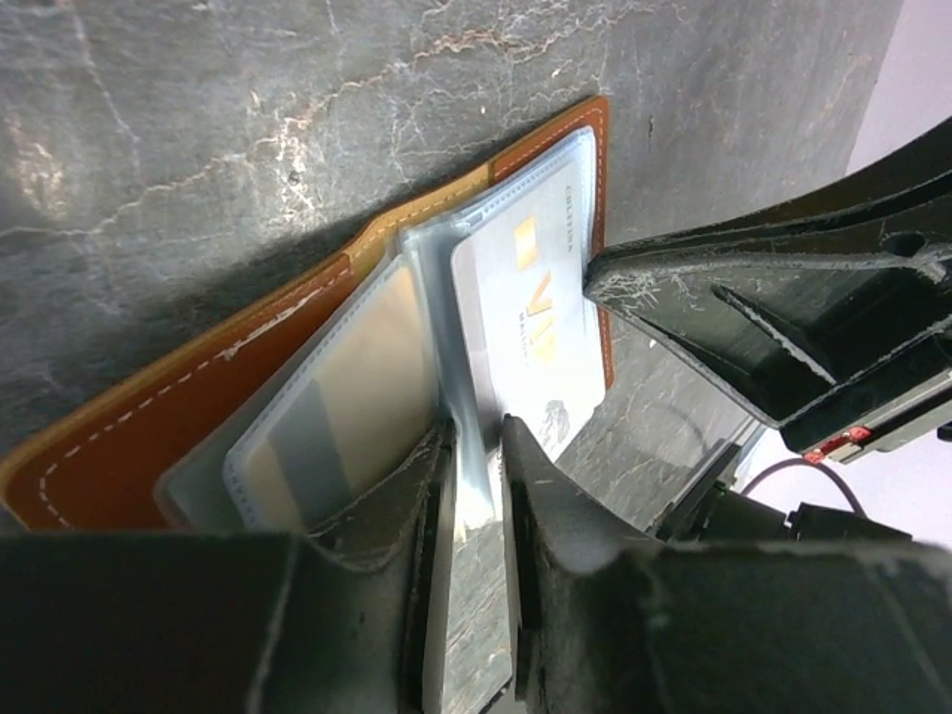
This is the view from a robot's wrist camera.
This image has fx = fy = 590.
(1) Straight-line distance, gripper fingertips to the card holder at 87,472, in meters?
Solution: 0.088 m
